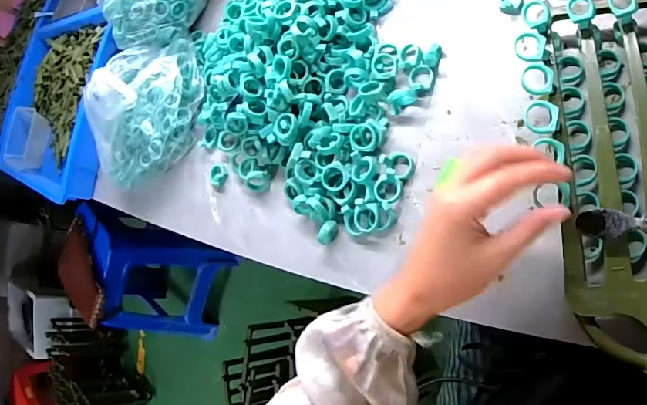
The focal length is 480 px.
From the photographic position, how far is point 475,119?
17.32 inches

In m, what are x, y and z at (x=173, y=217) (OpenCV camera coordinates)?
(-0.228, 0.023, 0.686)

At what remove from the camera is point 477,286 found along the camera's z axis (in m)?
0.32

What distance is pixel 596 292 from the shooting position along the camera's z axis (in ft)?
1.02

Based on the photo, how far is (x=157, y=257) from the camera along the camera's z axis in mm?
1503

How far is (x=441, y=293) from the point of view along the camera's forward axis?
1.058 feet

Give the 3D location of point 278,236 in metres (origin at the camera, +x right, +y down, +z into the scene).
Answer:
(-0.054, 0.040, 0.564)

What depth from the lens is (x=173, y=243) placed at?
1442 millimetres

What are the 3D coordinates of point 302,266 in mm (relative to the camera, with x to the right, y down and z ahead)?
(-25, 70, 532)

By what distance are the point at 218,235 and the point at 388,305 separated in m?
0.35

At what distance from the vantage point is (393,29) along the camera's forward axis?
0.52 metres

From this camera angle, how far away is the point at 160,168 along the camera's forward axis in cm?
69.6

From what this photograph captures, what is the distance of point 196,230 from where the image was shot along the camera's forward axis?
65.0 cm
